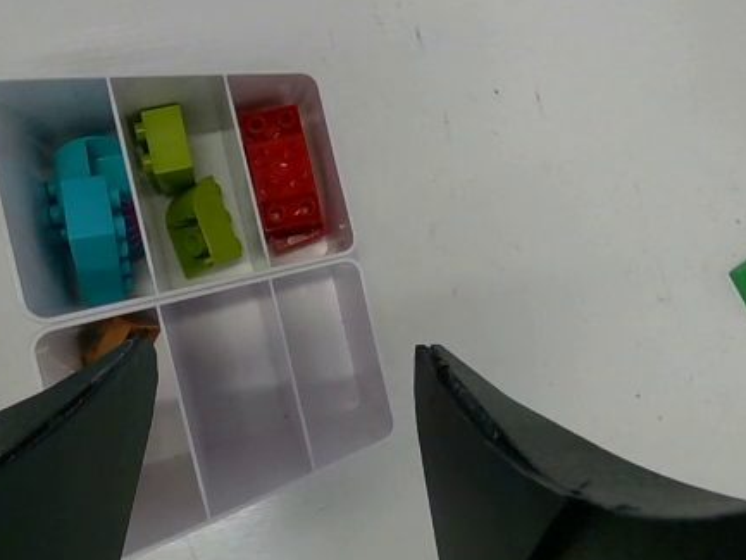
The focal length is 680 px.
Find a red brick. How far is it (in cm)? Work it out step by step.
Location: (283, 168)
Edge pixels: (267, 108), (299, 247)
Apparent size = sqrt((299 - 267)^2 + (247 - 108)^2) = 143 px
Real size ≈ 7.8 cm
Distance = focal length * real size / apparent size = 680 * 7.8 / 143 = 37.1 cm
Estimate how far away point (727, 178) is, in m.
0.45
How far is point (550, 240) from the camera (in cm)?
42.9
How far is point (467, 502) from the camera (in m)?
0.10
